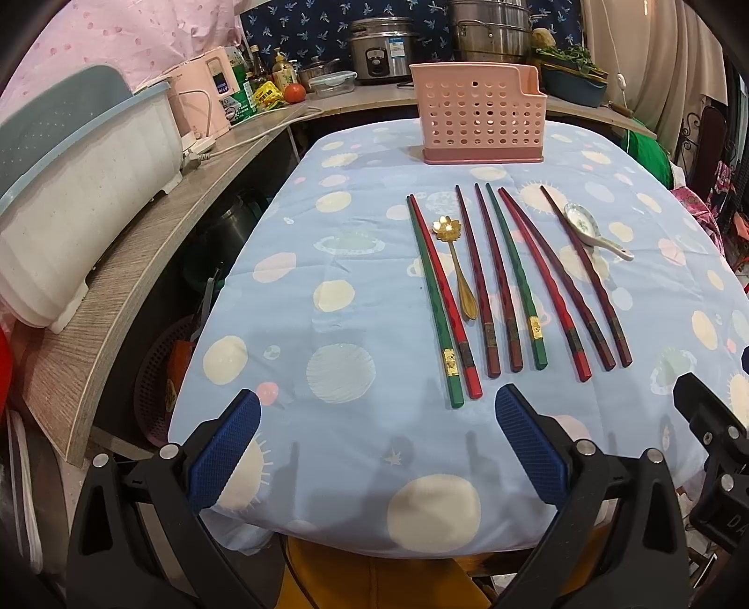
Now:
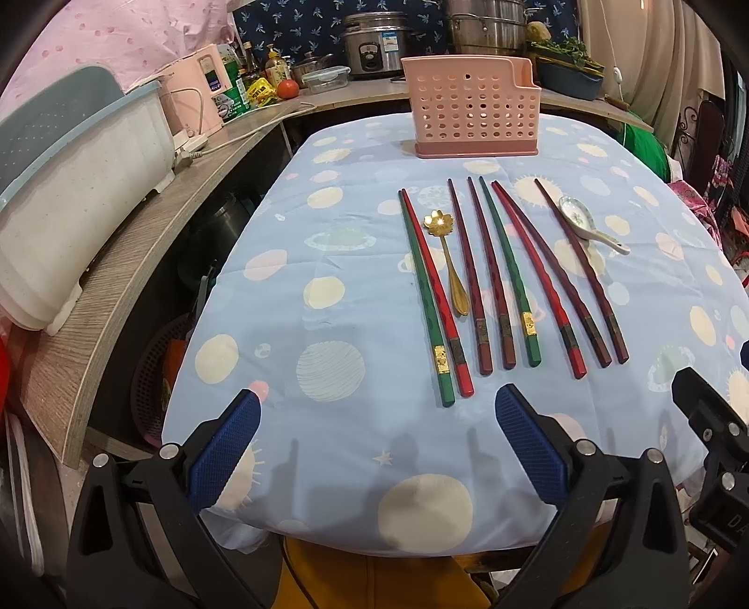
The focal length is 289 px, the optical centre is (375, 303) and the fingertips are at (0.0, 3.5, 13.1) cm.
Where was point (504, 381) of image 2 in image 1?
[508, 382]
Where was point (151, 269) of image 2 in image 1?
[160, 269]
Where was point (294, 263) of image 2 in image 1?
[303, 266]
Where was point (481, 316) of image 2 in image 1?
[489, 320]
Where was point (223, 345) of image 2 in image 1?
[231, 346]
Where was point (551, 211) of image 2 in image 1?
[556, 217]
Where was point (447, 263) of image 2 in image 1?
[455, 268]
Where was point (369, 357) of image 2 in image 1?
[377, 359]
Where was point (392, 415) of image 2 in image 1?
[396, 416]
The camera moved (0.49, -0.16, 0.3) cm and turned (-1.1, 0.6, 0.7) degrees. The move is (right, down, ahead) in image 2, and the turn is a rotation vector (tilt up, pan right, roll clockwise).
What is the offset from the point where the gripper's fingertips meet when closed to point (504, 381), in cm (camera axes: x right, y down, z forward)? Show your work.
Same point in image 1: (508, 382)
Lens distortion: too large to triangulate
Estimated depth ≈ 16.3 cm
Right of the camera ≈ 8.0 cm
Down from the camera ≈ 4.8 cm
Offset = (right, down, depth) − fingertips = (8.0, 4.8, 16.3) − (0.0, 3.5, 13.1) = (8.0, 1.3, 3.2) cm
Between the fingers? no
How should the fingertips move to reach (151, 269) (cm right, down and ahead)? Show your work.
Same point in image 1: (160, 269)
Lens distortion: too large to triangulate
Estimated depth ≈ 22.3 cm
Right of the camera ≈ -22.4 cm
Down from the camera ≈ -3.4 cm
Offset = (right, down, depth) − fingertips = (-22.4, -3.4, 22.3) − (0.0, 3.5, 13.1) = (-22.4, -6.9, 9.2) cm
Between the fingers? no
